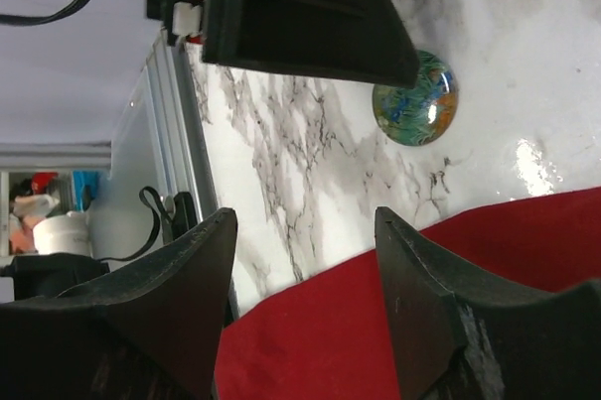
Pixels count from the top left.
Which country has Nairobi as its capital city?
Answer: Nairobi is the capital city of Kenya.
How far forward of the tool tip is the brooch seen at (416, 111), along the tool axis, in centimeters? Reply in plain English.
Answer: 4.9 centimeters more.
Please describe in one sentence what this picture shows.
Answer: The picture shows black gripper parts above a white and grey marble-patterned surface, on which a small, shiny, multicoloured domed object lies near a red cloth.
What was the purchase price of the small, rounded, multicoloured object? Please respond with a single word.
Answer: Unknown
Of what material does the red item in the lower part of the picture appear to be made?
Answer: It appears to be made of fabric.
My fingers vs the brooch seen at (416, 111): how far apart, left to right, in centimeters? Reply in plain English.
Answer: Approximately 5.0 centimeters right.
